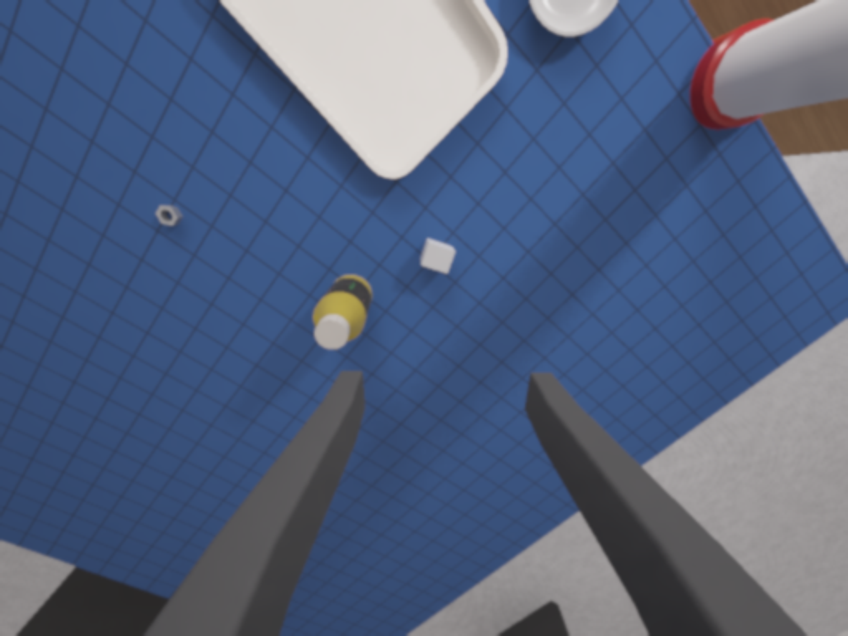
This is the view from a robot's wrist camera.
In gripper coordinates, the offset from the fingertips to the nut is 12 inches left, 2 inches up and 10 inches forward.
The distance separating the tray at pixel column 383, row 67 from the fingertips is 13 inches.
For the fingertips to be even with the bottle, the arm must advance 7 inches.
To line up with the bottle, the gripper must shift left.
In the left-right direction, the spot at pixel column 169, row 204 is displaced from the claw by 12 inches left.
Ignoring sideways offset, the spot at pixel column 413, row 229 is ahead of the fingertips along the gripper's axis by 11 inches.
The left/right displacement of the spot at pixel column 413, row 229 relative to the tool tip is 1 inch left.
